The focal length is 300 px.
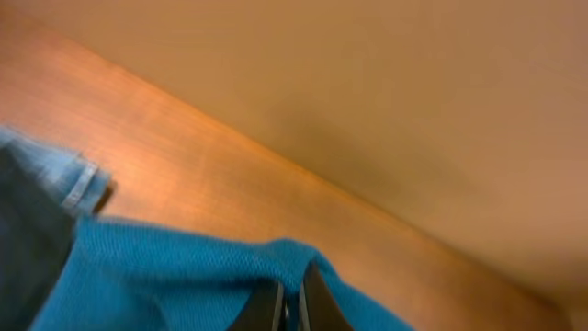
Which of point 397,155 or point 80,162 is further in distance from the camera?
point 397,155

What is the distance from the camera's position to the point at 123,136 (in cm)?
49.0

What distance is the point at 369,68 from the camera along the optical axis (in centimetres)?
40.2

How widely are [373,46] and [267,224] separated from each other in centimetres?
34.1

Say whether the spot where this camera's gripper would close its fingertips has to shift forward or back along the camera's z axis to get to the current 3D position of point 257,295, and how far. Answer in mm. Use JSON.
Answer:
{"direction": "back", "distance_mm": 27}

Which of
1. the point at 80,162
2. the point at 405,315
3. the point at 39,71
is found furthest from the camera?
the point at 405,315

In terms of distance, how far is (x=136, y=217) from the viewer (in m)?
0.448

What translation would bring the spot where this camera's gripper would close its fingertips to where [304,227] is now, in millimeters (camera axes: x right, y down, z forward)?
(20, 84, 480)

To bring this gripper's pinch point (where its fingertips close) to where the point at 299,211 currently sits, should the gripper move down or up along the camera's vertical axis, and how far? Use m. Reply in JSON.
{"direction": "down", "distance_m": 0.054}

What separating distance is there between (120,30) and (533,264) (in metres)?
1.001

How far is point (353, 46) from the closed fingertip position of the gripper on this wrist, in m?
0.351

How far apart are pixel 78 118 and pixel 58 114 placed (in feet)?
0.087

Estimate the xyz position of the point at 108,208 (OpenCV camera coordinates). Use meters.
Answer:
(-0.274, 0.062, 0.437)

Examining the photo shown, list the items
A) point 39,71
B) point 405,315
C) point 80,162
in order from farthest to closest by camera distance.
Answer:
point 405,315 → point 39,71 → point 80,162

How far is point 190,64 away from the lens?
48.1cm

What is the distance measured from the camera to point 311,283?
0.243 ft

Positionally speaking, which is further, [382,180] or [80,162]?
[382,180]

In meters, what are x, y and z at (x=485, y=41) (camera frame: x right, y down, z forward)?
(0.216, -0.140, 0.334)

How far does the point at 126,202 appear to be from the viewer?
0.450 m

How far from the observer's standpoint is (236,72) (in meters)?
0.468

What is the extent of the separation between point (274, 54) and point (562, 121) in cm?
39.8

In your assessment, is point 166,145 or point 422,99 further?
point 166,145

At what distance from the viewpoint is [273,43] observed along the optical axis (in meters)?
0.409

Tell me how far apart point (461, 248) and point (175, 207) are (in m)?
0.679

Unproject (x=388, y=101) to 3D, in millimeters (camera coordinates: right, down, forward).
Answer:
(138, -95, 438)

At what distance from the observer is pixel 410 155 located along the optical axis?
0.522 meters
